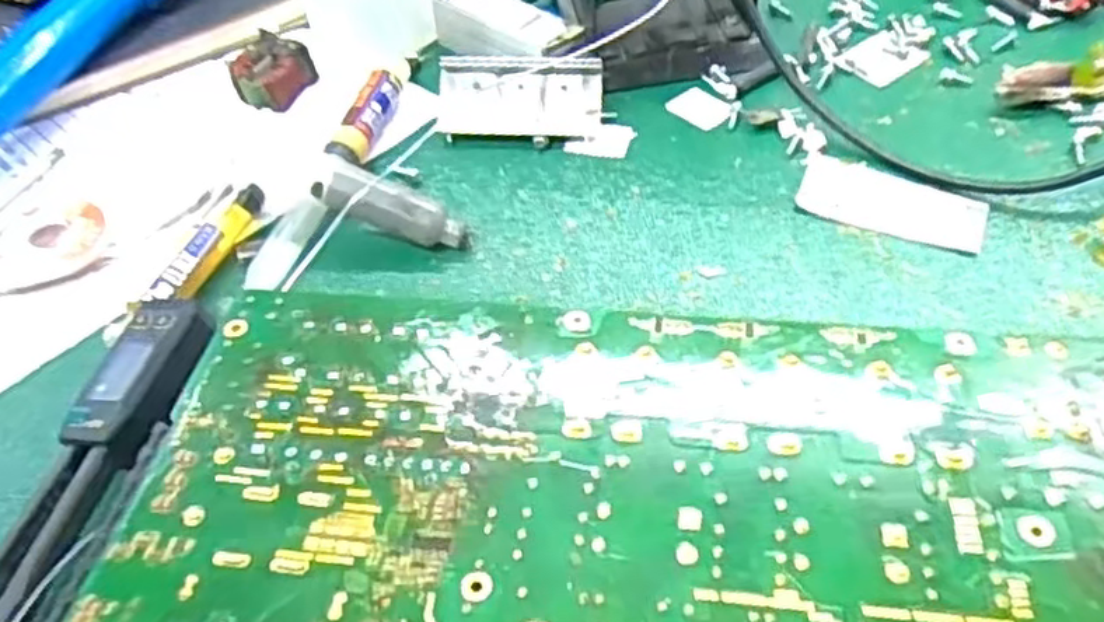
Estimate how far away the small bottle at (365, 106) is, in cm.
41.2
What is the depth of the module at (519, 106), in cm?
41.0
